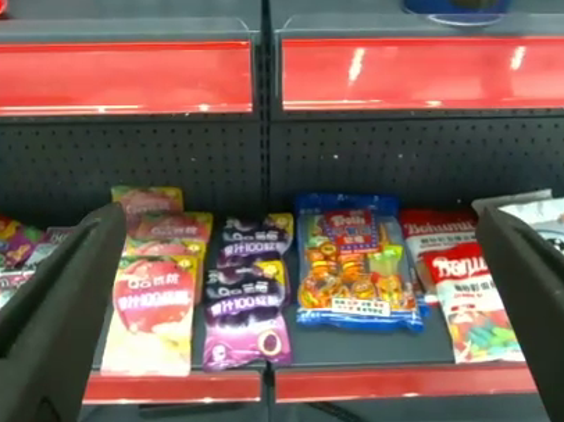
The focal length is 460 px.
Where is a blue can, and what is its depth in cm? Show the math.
Location: (452, 10)
Edge pixels: (404, 4), (509, 4)
Apparent span = 509 - 404 = 105 px
Physical span: about 5.8 cm
Depth = focal length * physical span / apparent span = 460 * 5.8 / 105 = 25.4 cm
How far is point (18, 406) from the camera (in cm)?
7.0
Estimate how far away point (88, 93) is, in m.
0.26
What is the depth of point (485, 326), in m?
0.57
